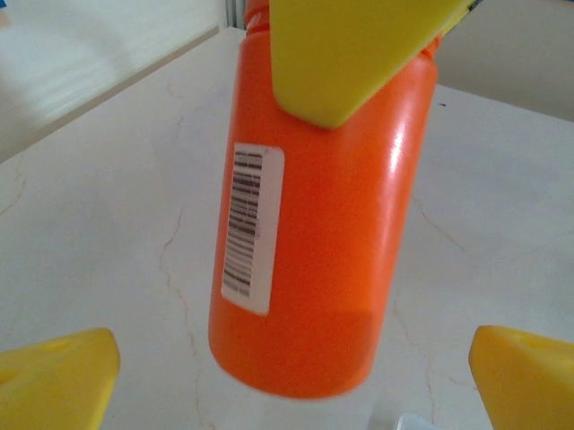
Determine the 3D coordinates of the white label in the camera frame, defined as x right, y down, z forward, and express them in millimeters.
=> [-7, -12, 82]
Give the 3D coordinates of the orange bottle relative to the camera origin, in millimeters, with the axis convention x right, y down, z forward.
=> [6, -4, 78]
